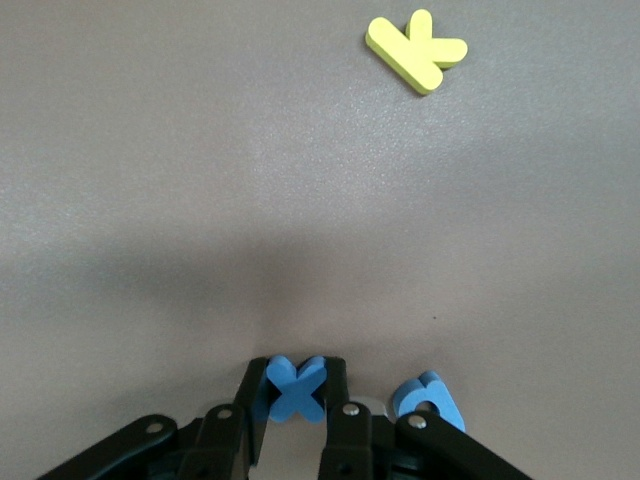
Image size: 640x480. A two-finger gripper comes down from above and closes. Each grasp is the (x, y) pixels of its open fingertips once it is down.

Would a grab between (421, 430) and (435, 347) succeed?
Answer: Yes

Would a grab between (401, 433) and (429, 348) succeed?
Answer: No

